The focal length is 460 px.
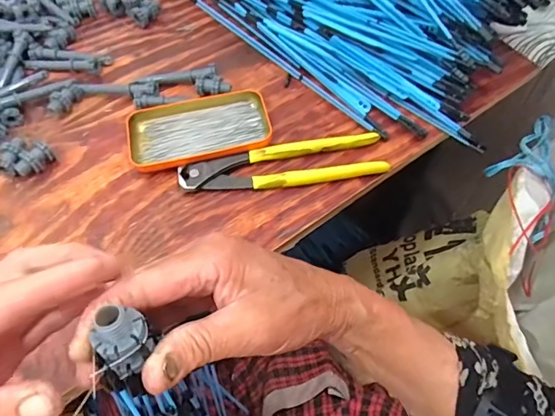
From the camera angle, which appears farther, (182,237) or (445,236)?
(445,236)

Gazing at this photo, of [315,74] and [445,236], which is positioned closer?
[315,74]

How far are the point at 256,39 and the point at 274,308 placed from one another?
1.346 feet

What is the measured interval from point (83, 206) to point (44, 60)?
224 millimetres

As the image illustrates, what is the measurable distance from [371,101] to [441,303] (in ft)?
1.127

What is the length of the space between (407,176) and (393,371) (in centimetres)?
89.6

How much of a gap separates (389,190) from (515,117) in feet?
1.029

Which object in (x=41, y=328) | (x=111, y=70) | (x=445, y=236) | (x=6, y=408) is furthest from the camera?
(x=445, y=236)

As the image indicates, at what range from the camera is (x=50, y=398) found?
206 millimetres

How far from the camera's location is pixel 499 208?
55.4 cm

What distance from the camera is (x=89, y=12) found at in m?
0.612

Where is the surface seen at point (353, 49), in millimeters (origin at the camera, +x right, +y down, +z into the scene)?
(87, -181, 527)

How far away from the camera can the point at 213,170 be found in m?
0.457

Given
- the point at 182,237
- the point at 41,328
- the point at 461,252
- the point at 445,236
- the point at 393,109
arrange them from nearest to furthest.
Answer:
the point at 41,328 → the point at 182,237 → the point at 393,109 → the point at 461,252 → the point at 445,236

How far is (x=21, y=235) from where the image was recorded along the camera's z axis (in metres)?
0.440

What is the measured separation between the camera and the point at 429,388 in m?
0.290

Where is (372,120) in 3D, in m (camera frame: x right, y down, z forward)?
(0.102, -0.094, 0.494)

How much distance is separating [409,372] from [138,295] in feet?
0.569

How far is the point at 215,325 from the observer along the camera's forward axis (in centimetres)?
23.4

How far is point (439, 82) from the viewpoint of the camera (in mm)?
495

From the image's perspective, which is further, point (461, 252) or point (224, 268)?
point (461, 252)

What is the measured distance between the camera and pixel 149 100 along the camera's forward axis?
1.674 ft

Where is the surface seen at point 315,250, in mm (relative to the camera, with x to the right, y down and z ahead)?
(86, 96, 1042)
